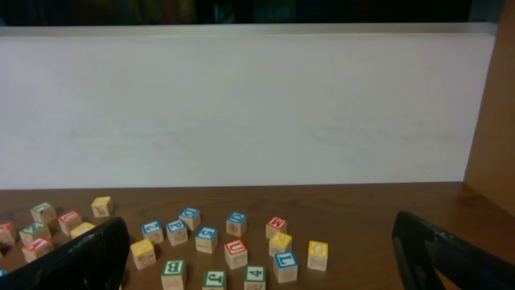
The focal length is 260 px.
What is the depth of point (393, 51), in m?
0.56
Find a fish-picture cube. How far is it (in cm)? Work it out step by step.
Position in the image: (175, 226)
Endpoints: (174, 221), (181, 243)
Apparent span = sqrt((181 - 174)^2 + (243 - 221)^2) = 23 px
True span: about 4.0 cm
Depth = focal length * true span / apparent span = 260 * 4.0 / 23 = 45.2 cm
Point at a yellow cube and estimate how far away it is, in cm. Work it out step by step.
Position in the image: (279, 246)
Endpoints: (269, 244), (291, 244)
Apparent span = 291 - 269 = 22 px
True span: about 3.8 cm
Depth = focal length * true span / apparent span = 260 * 3.8 / 22 = 44.9 cm
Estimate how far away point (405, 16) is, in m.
0.59
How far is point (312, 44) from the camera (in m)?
0.56
